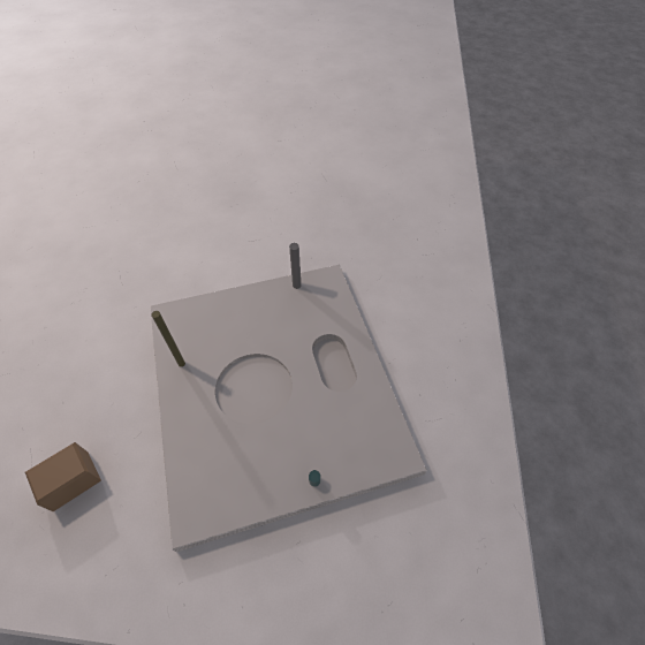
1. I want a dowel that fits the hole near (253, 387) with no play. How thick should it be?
53 millimeters
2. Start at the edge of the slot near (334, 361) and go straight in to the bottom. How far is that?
7 millimeters
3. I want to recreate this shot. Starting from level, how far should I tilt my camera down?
55°
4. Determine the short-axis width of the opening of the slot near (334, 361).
25 millimeters
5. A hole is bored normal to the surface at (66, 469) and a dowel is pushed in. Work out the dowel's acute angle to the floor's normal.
0°
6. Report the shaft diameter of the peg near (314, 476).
7 millimeters
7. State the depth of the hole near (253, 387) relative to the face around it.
4 millimeters
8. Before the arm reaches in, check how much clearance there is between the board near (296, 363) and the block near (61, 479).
40 millimeters
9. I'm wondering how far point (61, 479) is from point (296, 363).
156 millimeters
